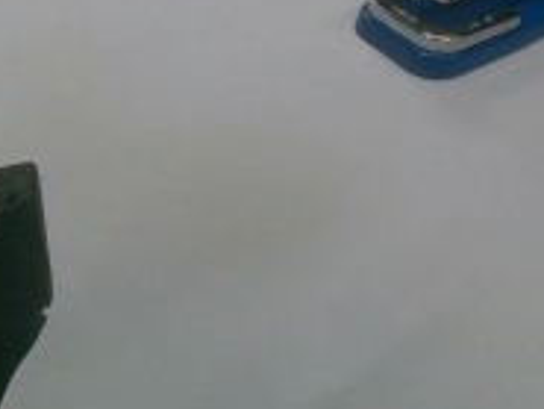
**From where this photo was taken, how far away is pixel (266, 233)? Give it in mm. Answer in a sentence.**
Relative to the camera, pixel (266, 233) sits at a depth of 197 millimetres.

**is the camera less than 100 millimetres away from pixel (516, 198)
Answer yes or no.**
no

**Is pixel (448, 342) nearer the camera than pixel (189, 219), or is it the reverse? Answer in a sentence.**
Between pixel (448, 342) and pixel (189, 219), the one more in the foreground is pixel (448, 342).

**What is the distance between the camera and pixel (254, 336)? Give it in mm. Answer in a sentence.**
Looking through the camera, pixel (254, 336) is about 174 millimetres away.

**distance camera pixel (136, 286)
Give it in mm. Answer in a sentence.**
In this image, the depth of pixel (136, 286) is roughly 185 millimetres.

**Any idea how far pixel (448, 342) is from pixel (254, 336)? Give it in mm. Answer in a sentence.**
The Euclidean distance from pixel (448, 342) to pixel (254, 336) measures 51 millimetres.

**What's the depth of pixel (133, 107) in this frame? Give it in mm. Answer in a sentence.**
In this image, the depth of pixel (133, 107) is roughly 241 millimetres.

